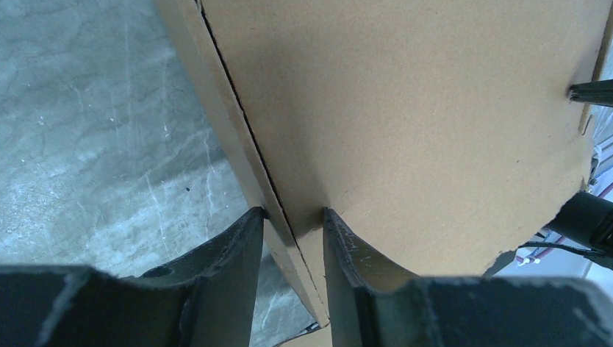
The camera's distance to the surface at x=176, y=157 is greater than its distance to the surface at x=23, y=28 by 4.7 cm.
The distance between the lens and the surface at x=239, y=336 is 9.5 cm.
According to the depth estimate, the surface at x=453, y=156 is 17.8 cm from the camera.
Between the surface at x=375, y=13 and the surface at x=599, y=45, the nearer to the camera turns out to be the surface at x=375, y=13.
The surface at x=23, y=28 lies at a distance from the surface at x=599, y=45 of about 32.6 cm.
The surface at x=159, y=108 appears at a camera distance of 15.2 cm.
